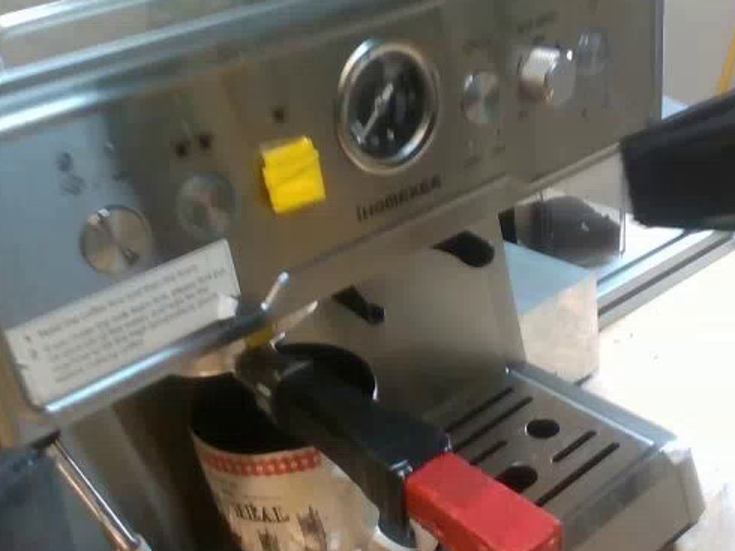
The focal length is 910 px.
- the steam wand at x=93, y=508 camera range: 0.40 meters
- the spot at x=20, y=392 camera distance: 0.26 meters
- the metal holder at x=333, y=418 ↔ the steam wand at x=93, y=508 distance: 0.16 meters
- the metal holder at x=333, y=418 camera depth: 0.30 meters
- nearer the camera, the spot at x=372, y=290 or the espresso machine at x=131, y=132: the espresso machine at x=131, y=132
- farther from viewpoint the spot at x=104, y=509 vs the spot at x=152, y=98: the spot at x=104, y=509
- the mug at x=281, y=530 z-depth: 0.38 meters
